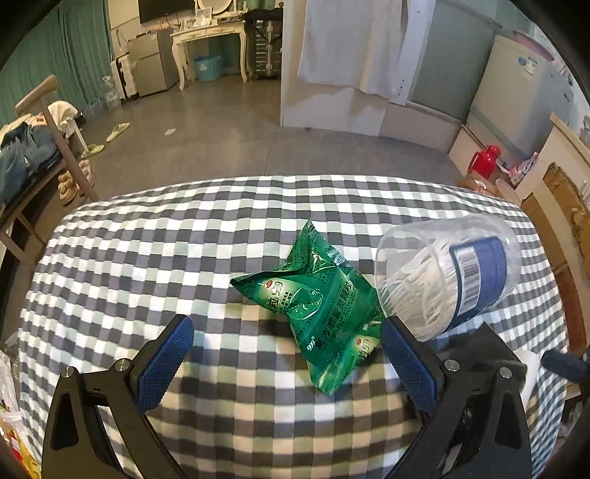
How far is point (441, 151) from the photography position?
4.057 feet

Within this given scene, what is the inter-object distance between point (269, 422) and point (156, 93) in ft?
9.847

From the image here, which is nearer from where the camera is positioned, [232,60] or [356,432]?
[356,432]

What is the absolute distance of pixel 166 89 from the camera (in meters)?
1.806

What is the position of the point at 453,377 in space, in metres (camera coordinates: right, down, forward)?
(0.059, 0.044, 0.055)

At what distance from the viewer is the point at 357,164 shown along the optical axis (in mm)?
1024

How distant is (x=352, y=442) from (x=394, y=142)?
151.1 centimetres

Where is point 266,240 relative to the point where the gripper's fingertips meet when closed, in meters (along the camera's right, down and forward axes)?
(-0.012, -0.042, 0.012)

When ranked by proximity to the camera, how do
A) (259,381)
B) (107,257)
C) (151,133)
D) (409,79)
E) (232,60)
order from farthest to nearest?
(232,60) > (151,133) > (409,79) > (107,257) > (259,381)

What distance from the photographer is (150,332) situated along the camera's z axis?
0.112 m

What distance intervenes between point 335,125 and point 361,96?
0.244 metres

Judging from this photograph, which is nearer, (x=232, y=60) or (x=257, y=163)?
(x=257, y=163)

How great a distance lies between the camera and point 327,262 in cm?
11.4

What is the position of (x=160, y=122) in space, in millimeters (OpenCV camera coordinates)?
(-948, -986, 1320)

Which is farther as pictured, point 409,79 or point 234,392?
point 409,79

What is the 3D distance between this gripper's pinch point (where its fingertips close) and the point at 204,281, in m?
0.052

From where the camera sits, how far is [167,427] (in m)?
0.082

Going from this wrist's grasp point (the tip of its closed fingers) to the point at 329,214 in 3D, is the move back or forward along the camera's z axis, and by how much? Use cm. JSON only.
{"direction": "forward", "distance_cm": 2.6}

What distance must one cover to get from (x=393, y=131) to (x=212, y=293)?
150.6 cm

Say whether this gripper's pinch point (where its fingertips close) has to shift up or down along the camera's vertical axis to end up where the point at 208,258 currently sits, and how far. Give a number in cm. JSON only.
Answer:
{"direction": "up", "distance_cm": 3.1}

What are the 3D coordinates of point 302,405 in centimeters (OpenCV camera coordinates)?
(0.8, 7.7, 9.6)

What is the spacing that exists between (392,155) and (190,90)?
202.7 centimetres

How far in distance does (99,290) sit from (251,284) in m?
0.119

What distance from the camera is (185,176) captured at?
3.125 feet

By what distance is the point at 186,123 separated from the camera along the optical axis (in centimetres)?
126.5

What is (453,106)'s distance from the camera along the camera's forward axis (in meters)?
0.931

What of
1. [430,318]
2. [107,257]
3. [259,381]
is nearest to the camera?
[430,318]
